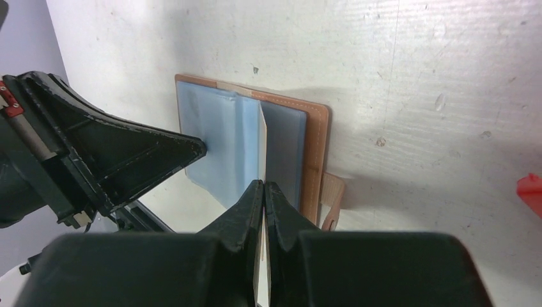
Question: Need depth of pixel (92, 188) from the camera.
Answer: Approximately 182 mm.

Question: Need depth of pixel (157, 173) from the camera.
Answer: Approximately 212 mm.

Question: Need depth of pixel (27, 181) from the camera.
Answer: Approximately 166 mm.

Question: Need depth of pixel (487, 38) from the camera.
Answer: Approximately 101 mm.

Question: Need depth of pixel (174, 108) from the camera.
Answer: Approximately 278 mm.

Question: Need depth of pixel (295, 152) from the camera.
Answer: Approximately 176 mm.

